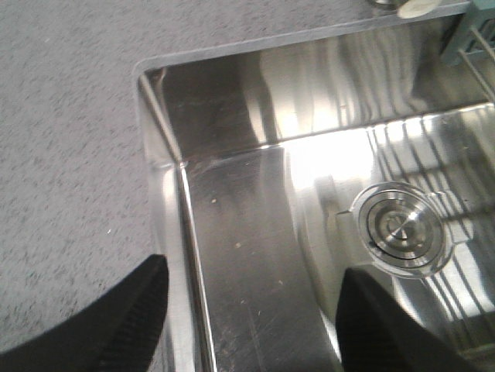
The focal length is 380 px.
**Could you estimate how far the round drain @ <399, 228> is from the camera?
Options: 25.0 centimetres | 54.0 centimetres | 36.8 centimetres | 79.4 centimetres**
54.0 centimetres

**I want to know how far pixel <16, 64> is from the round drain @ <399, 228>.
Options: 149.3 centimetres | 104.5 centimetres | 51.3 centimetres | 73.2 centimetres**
51.3 centimetres

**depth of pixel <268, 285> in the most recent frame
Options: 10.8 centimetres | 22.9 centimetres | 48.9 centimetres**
48.9 centimetres

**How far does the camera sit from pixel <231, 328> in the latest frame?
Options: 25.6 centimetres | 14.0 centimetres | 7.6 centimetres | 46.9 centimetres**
46.9 centimetres

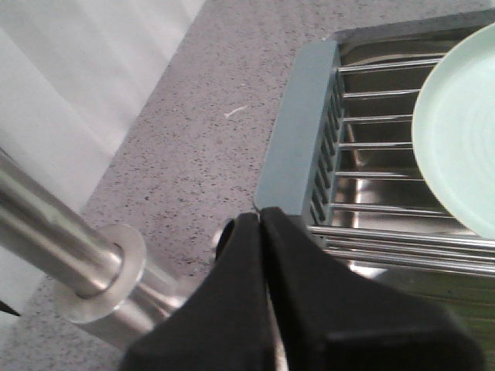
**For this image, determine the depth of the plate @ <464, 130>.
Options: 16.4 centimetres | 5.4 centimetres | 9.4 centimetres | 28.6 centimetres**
28.6 centimetres

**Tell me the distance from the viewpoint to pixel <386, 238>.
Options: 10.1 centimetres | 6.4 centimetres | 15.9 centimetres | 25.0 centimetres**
25.0 centimetres

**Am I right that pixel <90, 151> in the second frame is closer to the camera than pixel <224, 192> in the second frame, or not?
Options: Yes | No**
No

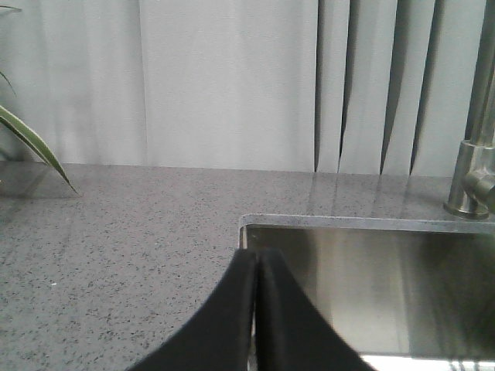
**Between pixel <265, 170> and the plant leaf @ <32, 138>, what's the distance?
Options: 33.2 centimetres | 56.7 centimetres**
33.2 centimetres

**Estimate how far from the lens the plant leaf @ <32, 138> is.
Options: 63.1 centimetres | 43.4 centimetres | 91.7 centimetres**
43.4 centimetres

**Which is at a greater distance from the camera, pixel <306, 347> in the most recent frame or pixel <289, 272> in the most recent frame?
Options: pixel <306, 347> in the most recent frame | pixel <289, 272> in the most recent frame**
pixel <289, 272> in the most recent frame

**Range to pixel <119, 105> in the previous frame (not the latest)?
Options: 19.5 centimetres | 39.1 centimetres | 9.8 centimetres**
39.1 centimetres

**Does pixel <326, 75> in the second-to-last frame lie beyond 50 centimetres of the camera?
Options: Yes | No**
No

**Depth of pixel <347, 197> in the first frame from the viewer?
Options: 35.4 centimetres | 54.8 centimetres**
54.8 centimetres

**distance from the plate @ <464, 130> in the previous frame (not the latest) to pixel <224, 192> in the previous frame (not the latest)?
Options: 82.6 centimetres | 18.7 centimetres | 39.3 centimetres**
18.7 centimetres

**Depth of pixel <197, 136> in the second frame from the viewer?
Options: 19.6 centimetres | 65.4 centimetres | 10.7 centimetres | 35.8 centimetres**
35.8 centimetres

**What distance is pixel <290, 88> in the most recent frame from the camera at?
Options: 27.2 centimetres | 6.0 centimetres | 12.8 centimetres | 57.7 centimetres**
57.7 centimetres

